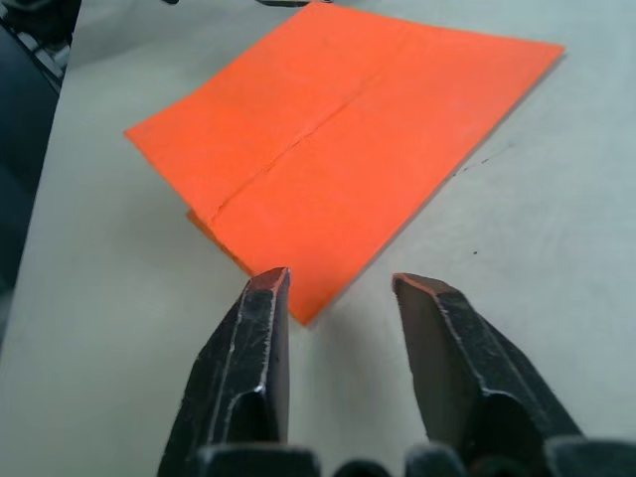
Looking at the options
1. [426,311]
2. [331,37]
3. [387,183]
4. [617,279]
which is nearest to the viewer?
[426,311]

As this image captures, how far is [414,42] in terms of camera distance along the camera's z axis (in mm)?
177

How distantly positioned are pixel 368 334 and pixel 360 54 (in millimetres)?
129

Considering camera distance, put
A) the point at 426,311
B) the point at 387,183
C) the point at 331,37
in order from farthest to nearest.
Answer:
the point at 331,37 > the point at 387,183 > the point at 426,311

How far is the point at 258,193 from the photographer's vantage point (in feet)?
0.468

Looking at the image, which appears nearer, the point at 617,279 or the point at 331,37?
the point at 617,279

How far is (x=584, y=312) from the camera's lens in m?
0.104

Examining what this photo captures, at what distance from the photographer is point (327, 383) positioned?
4.17 inches

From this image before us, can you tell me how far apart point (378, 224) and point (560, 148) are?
70 millimetres

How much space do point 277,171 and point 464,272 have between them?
0.247 feet

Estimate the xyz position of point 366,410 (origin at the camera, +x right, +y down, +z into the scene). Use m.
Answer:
(0.012, 0.044, 0.099)

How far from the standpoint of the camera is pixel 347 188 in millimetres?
140

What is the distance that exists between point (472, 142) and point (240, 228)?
0.294 ft

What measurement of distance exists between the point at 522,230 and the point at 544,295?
22 millimetres

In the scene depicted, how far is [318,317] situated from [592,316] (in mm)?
75

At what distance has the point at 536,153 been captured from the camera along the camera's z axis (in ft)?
0.446

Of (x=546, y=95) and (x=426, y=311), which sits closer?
(x=426, y=311)

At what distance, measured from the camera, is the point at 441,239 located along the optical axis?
4.96 inches

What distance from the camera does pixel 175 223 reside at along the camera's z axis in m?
0.152

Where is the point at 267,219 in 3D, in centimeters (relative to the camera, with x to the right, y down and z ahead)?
(-1.8, -0.6, 13.6)

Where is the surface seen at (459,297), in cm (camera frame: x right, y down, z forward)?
(2.8, 1.2, 7.7)

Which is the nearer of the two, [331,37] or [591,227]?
[591,227]

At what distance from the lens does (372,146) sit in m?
0.148
